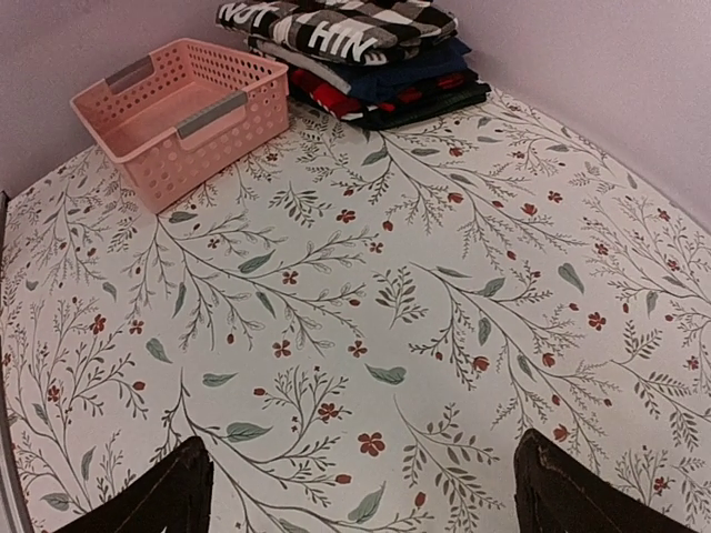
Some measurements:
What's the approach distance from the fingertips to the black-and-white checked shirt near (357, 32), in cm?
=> 33.4 centimetres ahead.
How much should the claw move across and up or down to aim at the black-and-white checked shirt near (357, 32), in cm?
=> 0.0 centimetres left and 15.6 centimetres up to line up with the black-and-white checked shirt near (357, 32).
